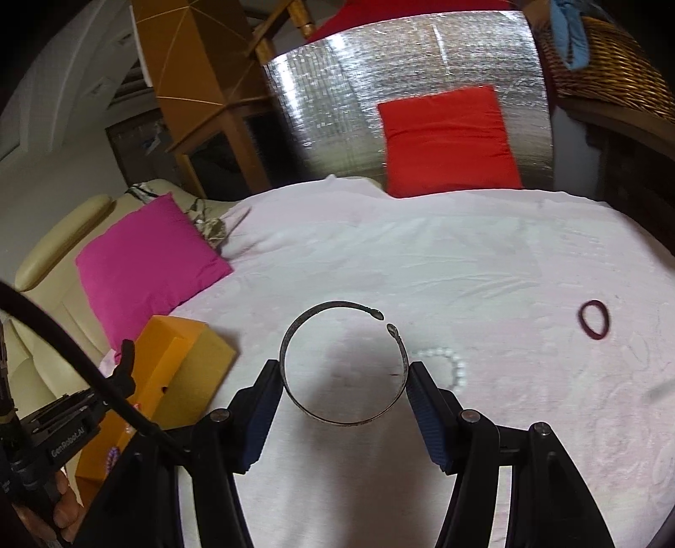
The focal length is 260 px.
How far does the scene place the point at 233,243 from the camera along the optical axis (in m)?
0.655

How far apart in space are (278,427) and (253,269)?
384 mm

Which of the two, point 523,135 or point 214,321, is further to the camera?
point 523,135

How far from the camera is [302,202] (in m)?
0.609

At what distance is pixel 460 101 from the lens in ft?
1.874

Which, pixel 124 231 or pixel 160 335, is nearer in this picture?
pixel 160 335

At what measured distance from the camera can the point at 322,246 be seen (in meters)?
0.503

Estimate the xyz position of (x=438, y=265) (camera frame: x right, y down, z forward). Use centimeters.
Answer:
(13.4, -4.3, 33.8)

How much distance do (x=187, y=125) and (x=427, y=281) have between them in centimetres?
109.0

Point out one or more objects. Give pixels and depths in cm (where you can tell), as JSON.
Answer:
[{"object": "white bead bracelet", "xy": [451, 366]}, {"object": "pink bedspread", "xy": [422, 252], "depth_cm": 37.4}]

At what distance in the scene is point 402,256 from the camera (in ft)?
1.254

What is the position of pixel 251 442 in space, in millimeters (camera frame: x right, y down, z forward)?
(-28, 46, 69)

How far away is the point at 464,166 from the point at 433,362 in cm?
60.5

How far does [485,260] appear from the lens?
1.035 ft

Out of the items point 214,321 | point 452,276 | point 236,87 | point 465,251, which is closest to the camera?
point 452,276

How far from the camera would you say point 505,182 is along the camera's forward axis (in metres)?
0.555

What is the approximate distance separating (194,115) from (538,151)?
1.281m

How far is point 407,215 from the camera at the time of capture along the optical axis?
1.629ft
